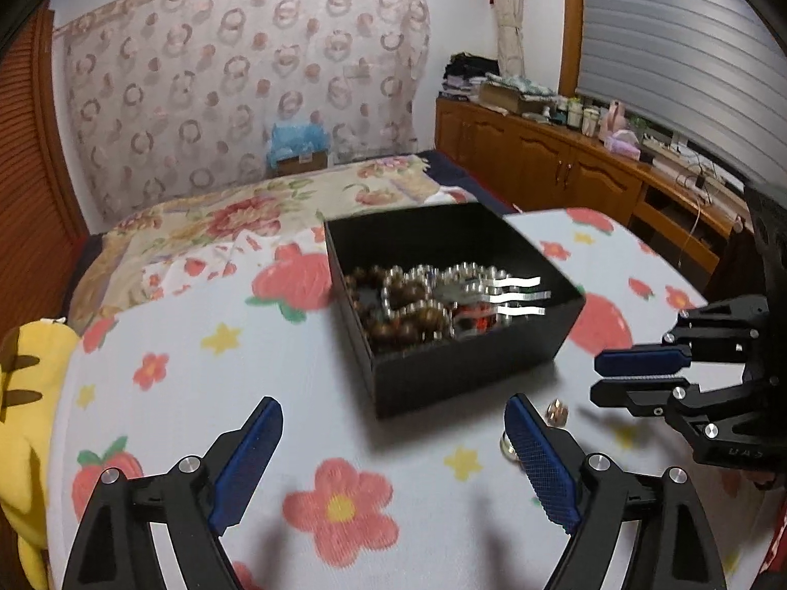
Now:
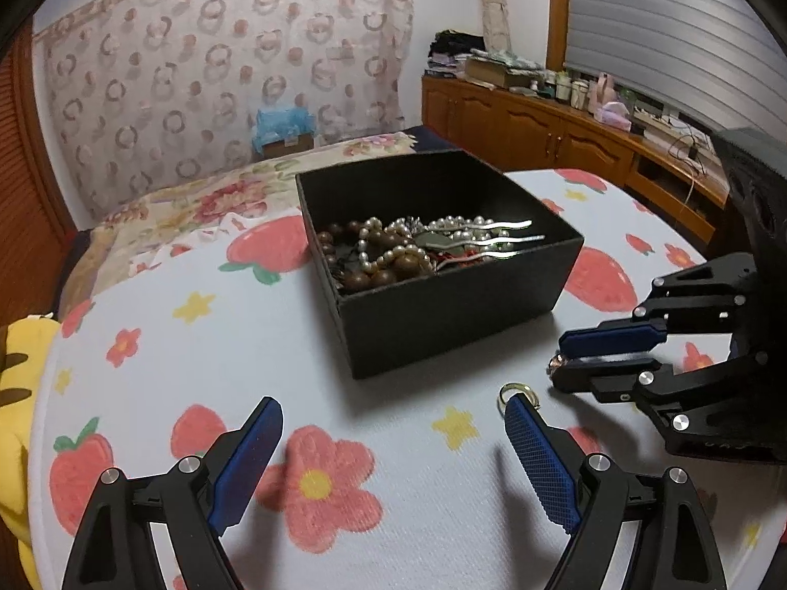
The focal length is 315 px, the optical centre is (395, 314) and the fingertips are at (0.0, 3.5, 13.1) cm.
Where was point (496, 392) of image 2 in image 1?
[499, 433]
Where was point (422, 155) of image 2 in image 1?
[441, 205]
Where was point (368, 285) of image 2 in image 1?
[393, 336]
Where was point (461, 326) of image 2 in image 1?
[472, 376]
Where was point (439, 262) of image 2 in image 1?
[454, 315]
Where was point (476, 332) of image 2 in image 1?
[485, 379]
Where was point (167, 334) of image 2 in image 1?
[195, 363]
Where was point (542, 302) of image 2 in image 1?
[546, 350]
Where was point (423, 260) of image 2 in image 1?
[441, 315]
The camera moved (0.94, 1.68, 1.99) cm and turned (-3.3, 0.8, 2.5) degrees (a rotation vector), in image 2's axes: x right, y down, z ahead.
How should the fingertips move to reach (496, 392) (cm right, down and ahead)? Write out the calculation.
In image 1: (499, 433)
Lens distortion: too large to triangulate
Depth ≈ 14.5 cm
Right of the camera ≈ 4.9 cm
Down from the camera ≈ 3.8 cm
Offset = (right, down, depth) - fingertips = (4.9, 3.8, 14.5) - (0.0, 3.5, 13.1) = (4.9, 0.3, 1.4) cm
Would closing now pinch that exact spot? maybe
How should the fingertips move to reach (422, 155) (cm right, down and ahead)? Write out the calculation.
In image 1: (441, 205)
Lens distortion: too large to triangulate
Depth ≈ 20.5 cm
Right of the camera ≈ 2.0 cm
Down from the camera ≈ -11.5 cm
Offset = (right, down, depth) - fingertips = (2.0, -11.5, 20.5) - (0.0, 3.5, 13.1) = (2.0, -15.0, 7.4) cm
Would closing now pinch that exact spot? no
